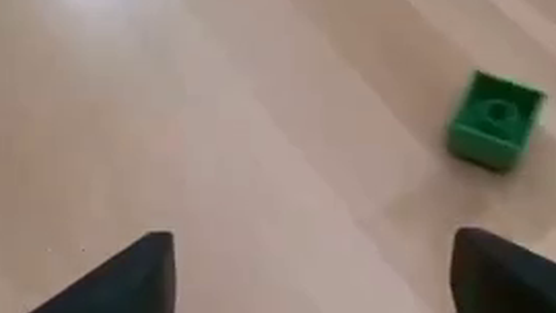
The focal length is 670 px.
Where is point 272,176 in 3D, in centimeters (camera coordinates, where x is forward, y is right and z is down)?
(30.5, -0.3, 0.9)

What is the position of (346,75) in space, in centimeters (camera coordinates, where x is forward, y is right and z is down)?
(33.2, 3.4, -4.0)

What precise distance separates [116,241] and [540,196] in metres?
0.184

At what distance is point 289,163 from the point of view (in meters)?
0.308

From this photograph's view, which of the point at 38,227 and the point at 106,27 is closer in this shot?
the point at 38,227

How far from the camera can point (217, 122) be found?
322mm

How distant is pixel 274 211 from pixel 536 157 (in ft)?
0.387

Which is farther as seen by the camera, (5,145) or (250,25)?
(250,25)

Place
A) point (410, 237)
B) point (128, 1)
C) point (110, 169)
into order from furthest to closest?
point (128, 1) → point (110, 169) → point (410, 237)

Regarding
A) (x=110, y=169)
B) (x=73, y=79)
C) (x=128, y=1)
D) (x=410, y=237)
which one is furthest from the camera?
(x=128, y=1)

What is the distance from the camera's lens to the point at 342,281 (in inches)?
10.87

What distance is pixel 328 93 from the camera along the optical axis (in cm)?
32.8

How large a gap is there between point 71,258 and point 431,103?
17.9cm

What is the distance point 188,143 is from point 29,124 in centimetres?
8.3

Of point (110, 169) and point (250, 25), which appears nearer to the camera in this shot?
point (110, 169)

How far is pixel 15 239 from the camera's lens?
0.296m

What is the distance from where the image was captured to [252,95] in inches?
13.00

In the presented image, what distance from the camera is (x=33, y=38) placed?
14.23 inches

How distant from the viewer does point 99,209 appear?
0.302 meters

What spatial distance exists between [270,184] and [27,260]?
0.113 m

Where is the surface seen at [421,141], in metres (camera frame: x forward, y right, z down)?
(0.310, 0.065, -0.007)

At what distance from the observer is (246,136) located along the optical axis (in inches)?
12.48

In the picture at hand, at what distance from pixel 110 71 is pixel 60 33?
43 millimetres
